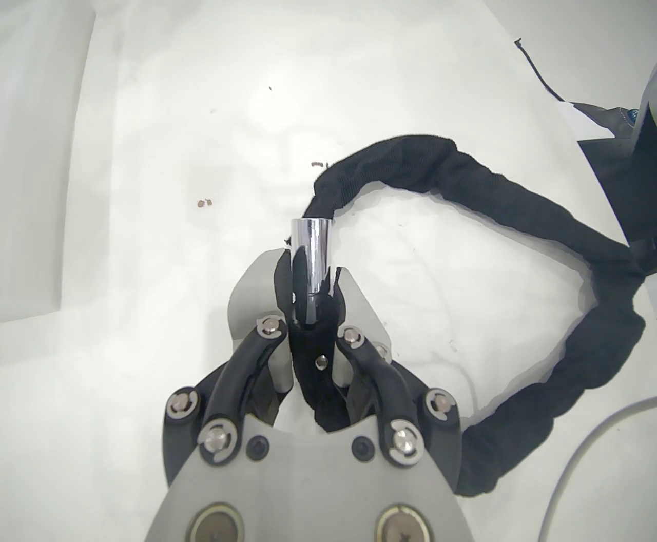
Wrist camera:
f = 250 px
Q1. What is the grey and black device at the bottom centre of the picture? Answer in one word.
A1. Gripper

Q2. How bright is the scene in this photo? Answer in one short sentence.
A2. The scene is brightly lit, with a pale, washed-out background.

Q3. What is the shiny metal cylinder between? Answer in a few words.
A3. The gripper's fingers

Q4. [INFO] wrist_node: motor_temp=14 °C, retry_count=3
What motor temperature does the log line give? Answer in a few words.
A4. 14 °C

Q5. Looking at this photo, what's the depth of the point at (575, 212)? Spell it out.
A5. Sixteen centimetres.

Q6. Is the chrome cylinder near (310, 242) in front of the point at (262, 182), as seen from the camera?
A6. Yes.

